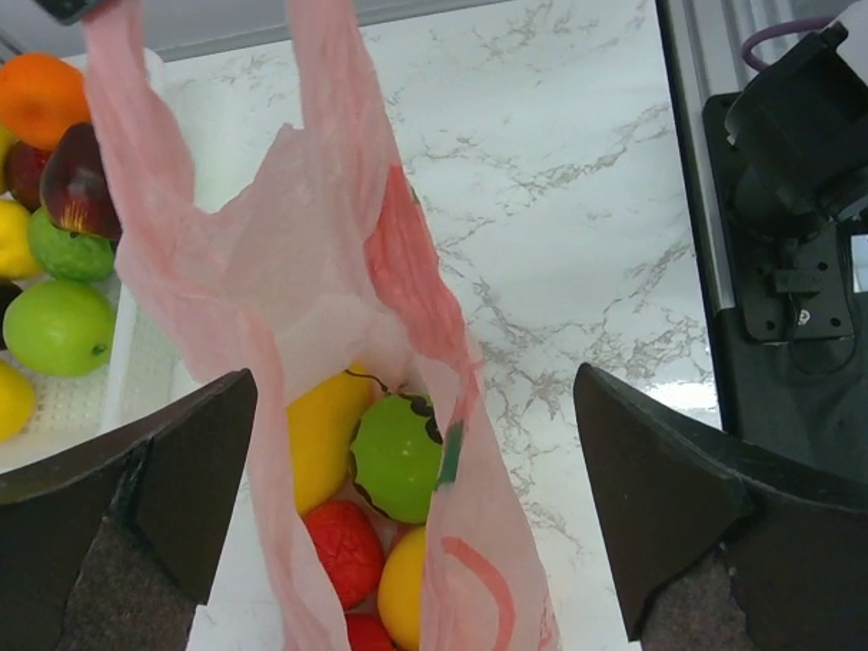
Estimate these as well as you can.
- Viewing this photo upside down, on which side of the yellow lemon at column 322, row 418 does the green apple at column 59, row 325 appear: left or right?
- right
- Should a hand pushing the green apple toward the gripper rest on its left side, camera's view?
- yes
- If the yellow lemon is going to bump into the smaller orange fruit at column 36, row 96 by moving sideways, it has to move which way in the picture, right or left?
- left
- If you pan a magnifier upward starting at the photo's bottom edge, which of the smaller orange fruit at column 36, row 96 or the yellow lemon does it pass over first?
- the yellow lemon
